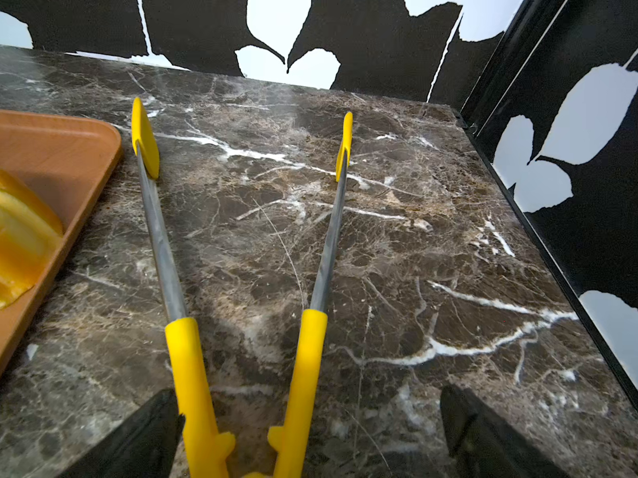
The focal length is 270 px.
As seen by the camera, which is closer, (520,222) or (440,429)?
(440,429)

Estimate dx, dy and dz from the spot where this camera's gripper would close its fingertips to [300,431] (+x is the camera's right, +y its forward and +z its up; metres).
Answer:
(-0.006, 0.019, -0.024)

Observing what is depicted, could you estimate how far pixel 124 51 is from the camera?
1.118ft

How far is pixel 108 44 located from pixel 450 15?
42.4 cm

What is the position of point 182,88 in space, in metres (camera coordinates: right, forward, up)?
(-0.158, 0.309, 0.161)

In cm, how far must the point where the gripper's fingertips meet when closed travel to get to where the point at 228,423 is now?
6.9

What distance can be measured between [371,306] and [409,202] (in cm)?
11.4

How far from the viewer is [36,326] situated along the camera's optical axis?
0.144 m

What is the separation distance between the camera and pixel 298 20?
1.076ft

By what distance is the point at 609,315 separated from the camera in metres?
0.260

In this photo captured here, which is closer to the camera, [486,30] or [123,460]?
[123,460]

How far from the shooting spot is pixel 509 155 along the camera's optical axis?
38.0 cm

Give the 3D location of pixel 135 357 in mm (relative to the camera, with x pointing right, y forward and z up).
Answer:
(-101, 143, -61)

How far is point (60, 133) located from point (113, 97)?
2.87 inches

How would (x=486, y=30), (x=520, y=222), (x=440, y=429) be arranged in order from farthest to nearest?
(x=486, y=30) > (x=520, y=222) > (x=440, y=429)

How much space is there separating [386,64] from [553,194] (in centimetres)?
25.4

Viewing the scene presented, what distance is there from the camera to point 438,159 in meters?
0.307

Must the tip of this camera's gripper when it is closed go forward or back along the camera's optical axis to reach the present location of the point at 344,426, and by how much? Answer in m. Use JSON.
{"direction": "forward", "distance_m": 0.048}

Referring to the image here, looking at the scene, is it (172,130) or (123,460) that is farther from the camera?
(172,130)

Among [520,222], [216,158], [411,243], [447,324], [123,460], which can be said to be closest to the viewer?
[123,460]

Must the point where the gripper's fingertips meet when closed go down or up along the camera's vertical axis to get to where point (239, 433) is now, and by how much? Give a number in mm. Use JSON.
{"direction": "down", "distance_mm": 39}

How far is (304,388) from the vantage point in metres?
0.124

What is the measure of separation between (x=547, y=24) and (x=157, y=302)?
1.592 ft

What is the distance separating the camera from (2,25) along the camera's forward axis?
0.316m

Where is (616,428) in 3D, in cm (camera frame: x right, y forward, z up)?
(17.9, 16.4, -10.7)

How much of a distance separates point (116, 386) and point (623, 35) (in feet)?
1.603

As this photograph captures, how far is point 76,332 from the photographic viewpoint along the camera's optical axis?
0.477 ft
